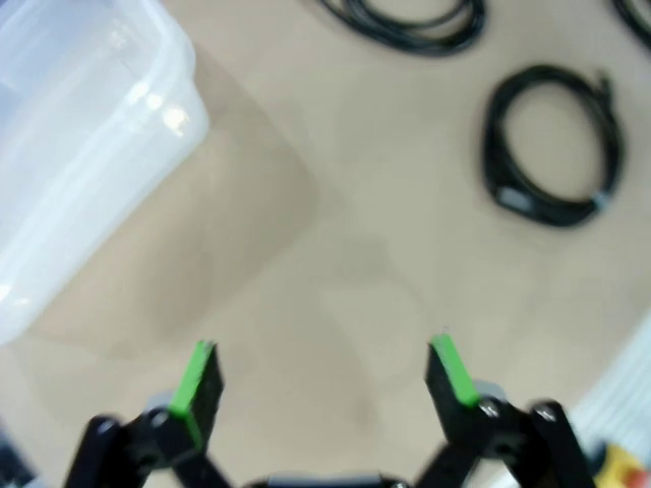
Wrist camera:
Between pixel (524,371) and pixel (124,130), the one that lies farther from the camera is pixel (524,371).
From where the picture was taken, pixel (359,423) is about 0.262 m away.
The direct distance between pixel (567,235) and pixel (283,85) works out to 0.260 m.
The distance from pixel (359,423) to pixel (395,271) is 0.120 m.
The estimated distance from pixel (124,130) to pixel (393,300) is 0.206 m.
In camera coordinates, pixel (393,300) has a depth of 0.263 m.
